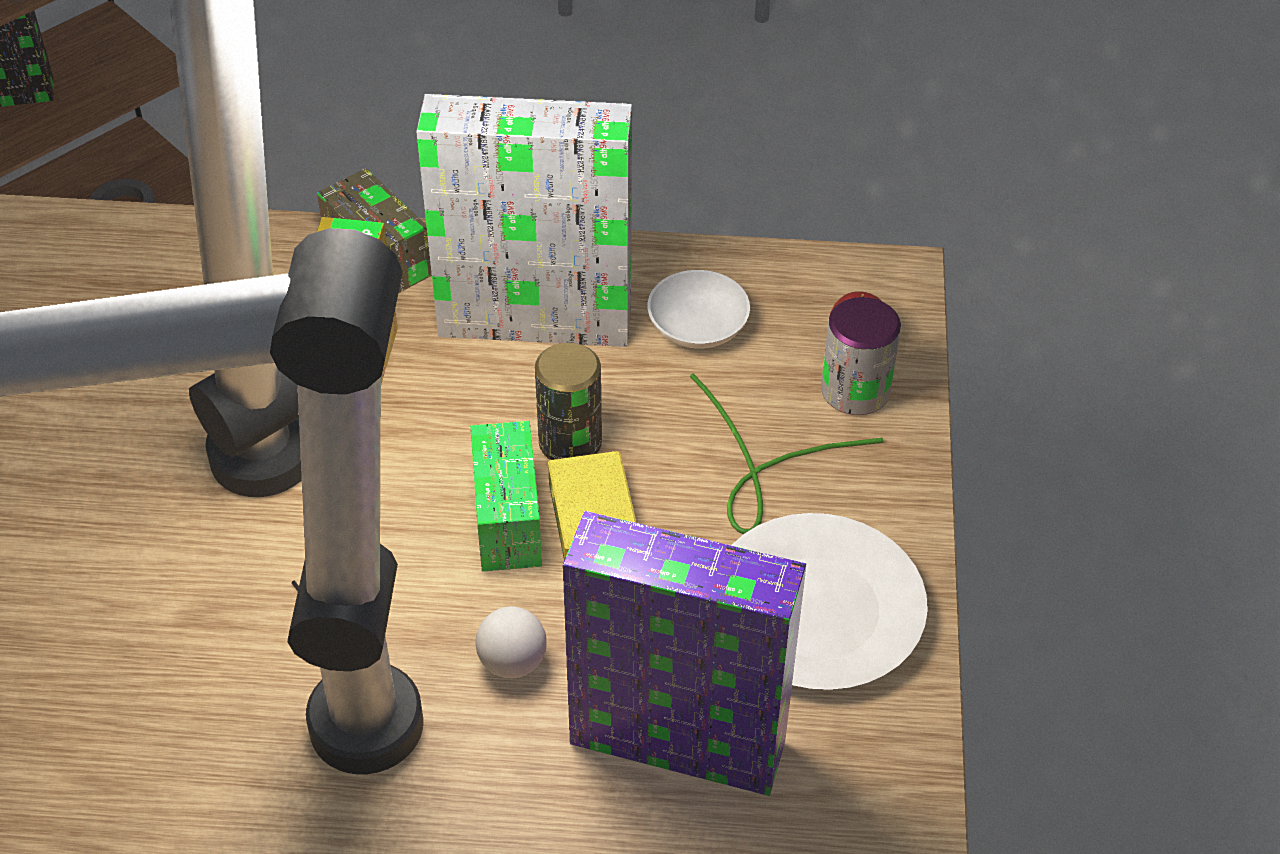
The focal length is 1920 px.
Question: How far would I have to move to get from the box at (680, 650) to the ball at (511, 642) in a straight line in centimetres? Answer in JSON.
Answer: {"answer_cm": 23}

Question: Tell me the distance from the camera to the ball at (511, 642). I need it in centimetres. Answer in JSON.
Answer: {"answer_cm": 177}

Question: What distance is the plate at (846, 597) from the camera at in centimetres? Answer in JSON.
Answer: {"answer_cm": 187}

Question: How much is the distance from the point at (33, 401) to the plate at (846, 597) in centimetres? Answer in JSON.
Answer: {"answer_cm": 88}

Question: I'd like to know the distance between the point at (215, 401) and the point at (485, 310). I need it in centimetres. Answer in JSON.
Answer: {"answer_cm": 33}

